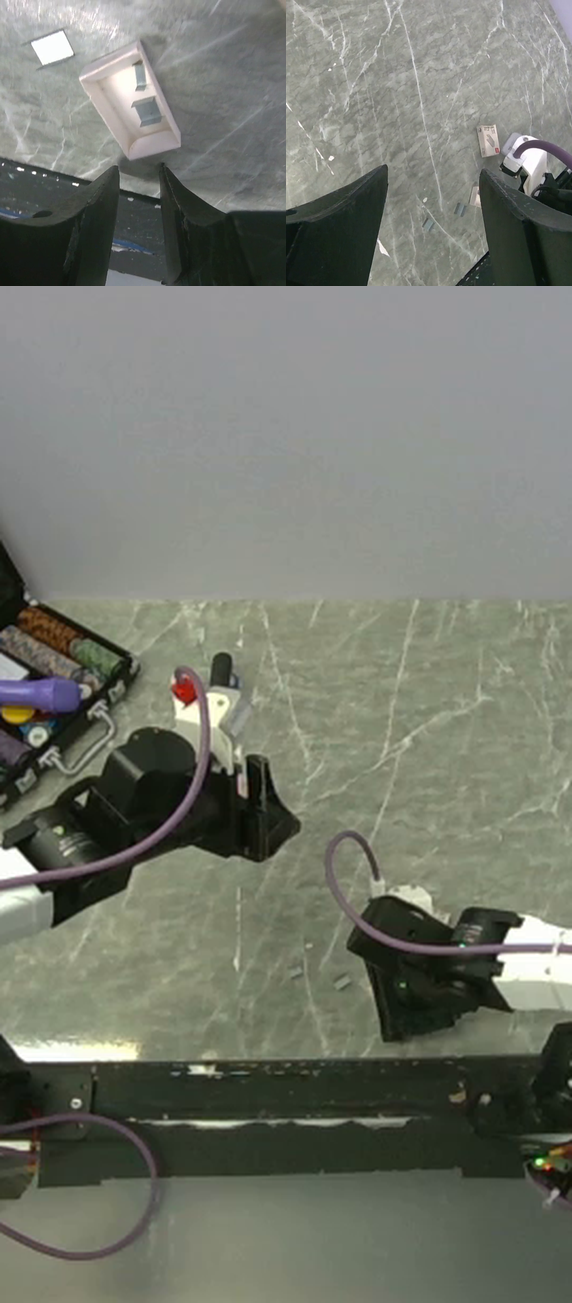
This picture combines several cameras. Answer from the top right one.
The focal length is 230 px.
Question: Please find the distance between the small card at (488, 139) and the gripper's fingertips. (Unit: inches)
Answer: Approx. 10.1 inches.

